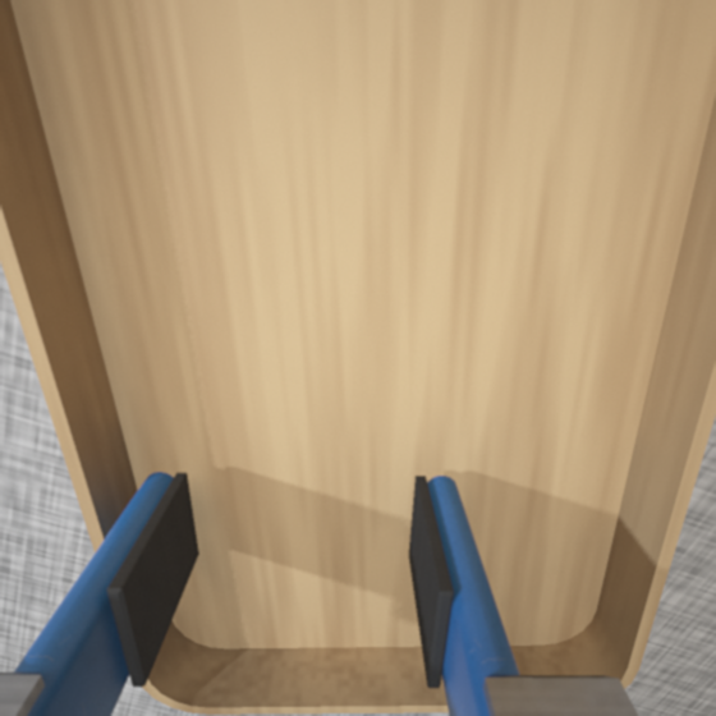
(1) Move the jaws to point at the tray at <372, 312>: how far each way?
Solution: 1.5 centimeters to the right, then 4.5 centimeters up
(2) In the direction the fingers point, how far is the spot at <163, 326> ahead of the jaws?
Solution: 0.6 centimeters
(3) Check whether the end effector's approach axis comes within 5 centimeters of the spot at <294, 411>. True or false?
Solution: True
(4) Lateral offset, tool tip to the spot at <163, 326>?
Solution: 2.7 centimeters to the left
(5) Before grasping the spot at <258, 579>, does the gripper need to go left? True or false?
Solution: True
